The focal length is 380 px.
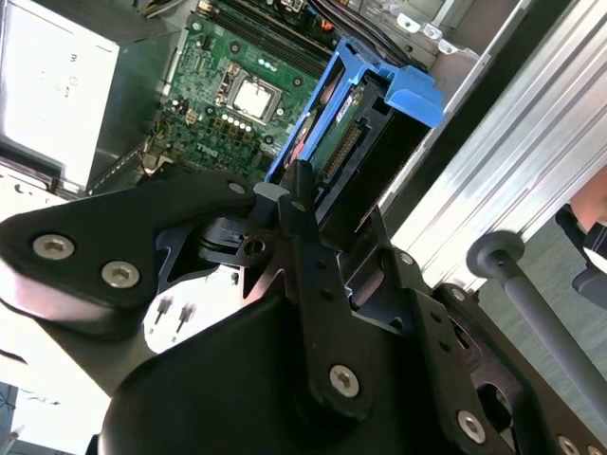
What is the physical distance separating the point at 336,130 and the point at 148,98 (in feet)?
1.02

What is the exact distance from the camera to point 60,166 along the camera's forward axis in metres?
0.32

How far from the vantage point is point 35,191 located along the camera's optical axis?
0.31 meters

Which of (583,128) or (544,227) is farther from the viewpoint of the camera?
(544,227)

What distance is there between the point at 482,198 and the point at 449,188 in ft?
0.16

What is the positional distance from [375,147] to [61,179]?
306mm

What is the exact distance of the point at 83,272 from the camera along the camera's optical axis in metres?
0.07

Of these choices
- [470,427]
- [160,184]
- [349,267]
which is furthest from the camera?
[349,267]

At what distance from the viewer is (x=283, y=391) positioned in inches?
2.60

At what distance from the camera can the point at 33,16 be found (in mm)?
259

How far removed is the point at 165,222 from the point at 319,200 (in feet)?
0.22

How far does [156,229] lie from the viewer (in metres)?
0.08

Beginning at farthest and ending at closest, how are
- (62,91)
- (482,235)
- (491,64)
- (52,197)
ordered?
(482,235) > (52,197) > (62,91) > (491,64)

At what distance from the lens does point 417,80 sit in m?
0.12

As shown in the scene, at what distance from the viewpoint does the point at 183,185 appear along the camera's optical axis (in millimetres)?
101

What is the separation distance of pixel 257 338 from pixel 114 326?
0.03 meters

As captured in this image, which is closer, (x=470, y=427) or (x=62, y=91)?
(x=470, y=427)

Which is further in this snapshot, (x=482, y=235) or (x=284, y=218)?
(x=482, y=235)

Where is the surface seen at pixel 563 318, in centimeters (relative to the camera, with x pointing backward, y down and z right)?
(-174.9, 44.1, 123.1)

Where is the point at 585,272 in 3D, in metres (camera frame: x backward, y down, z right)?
(-0.683, 0.086, 0.521)

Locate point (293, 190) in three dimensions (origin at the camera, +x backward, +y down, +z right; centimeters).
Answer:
(-13.5, -1.3, -0.3)

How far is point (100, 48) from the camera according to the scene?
0.27m

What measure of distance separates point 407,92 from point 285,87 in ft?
1.06
